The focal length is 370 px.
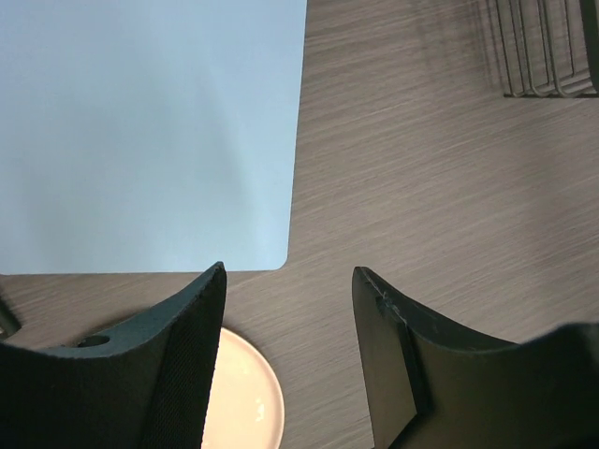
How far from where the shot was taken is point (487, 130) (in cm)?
35.6

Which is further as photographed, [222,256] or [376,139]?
[376,139]

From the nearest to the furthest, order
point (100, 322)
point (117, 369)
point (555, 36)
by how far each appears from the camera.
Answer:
point (117, 369) < point (100, 322) < point (555, 36)

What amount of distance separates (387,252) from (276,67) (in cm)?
19.1

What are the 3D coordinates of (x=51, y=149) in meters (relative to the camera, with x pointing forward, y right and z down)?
(0.246, -0.169, -0.052)

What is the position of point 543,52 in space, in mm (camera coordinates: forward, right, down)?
(357, 238, -171)

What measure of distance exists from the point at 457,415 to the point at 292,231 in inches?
10.39

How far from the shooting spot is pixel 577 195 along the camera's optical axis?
39.9 cm

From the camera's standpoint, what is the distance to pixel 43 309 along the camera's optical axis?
28.2cm

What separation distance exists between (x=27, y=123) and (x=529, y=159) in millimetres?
437

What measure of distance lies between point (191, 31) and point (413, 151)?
210mm

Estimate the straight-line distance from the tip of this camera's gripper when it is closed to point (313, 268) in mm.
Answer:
186

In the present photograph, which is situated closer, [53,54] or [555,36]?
[53,54]

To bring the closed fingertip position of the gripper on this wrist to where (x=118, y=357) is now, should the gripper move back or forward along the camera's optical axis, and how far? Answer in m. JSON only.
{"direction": "back", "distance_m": 0.092}

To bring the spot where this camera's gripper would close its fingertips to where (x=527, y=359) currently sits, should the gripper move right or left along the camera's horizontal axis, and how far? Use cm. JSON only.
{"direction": "right", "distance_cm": 3.0}

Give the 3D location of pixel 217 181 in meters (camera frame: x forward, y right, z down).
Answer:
(0.275, -0.062, -0.033)

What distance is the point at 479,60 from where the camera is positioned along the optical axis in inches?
13.42

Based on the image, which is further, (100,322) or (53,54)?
(100,322)

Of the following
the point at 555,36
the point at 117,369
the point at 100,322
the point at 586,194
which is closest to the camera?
the point at 117,369

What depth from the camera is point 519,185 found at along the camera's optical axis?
37.7 centimetres

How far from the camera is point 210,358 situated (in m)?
0.12

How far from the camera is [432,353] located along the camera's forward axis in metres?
0.07

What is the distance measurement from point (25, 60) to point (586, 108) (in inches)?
19.72

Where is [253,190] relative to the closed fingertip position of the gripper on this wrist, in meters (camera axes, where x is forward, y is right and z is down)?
(0.133, -0.033, -0.046)

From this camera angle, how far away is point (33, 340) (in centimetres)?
28.3

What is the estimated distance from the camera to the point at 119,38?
243 mm

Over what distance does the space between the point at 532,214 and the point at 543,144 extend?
2.88 inches
